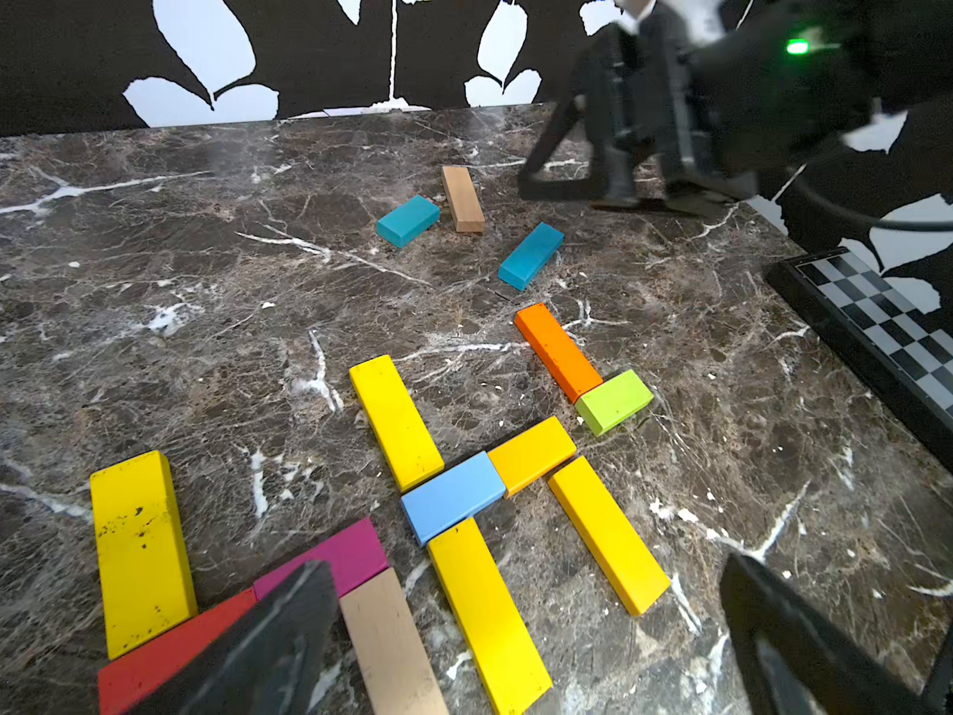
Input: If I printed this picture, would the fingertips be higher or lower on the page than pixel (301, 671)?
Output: Higher
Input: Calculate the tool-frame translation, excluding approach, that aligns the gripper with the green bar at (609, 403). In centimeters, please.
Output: 7.0cm right, 9.3cm down
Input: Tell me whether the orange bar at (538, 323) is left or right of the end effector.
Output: Right
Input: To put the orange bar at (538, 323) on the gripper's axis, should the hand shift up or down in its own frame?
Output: Down
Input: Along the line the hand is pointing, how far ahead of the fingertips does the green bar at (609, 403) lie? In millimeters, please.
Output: ~202mm
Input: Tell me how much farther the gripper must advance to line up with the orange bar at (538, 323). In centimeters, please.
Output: ~26.0cm
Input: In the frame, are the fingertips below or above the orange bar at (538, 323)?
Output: Below
